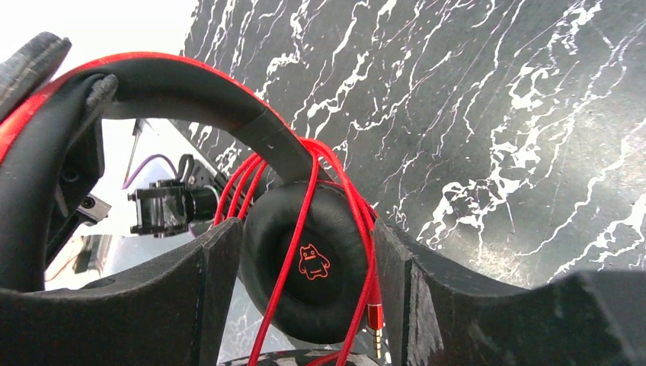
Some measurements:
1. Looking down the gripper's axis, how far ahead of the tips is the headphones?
3.1 cm
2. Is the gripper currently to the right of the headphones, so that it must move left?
yes
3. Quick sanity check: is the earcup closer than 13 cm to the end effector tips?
yes
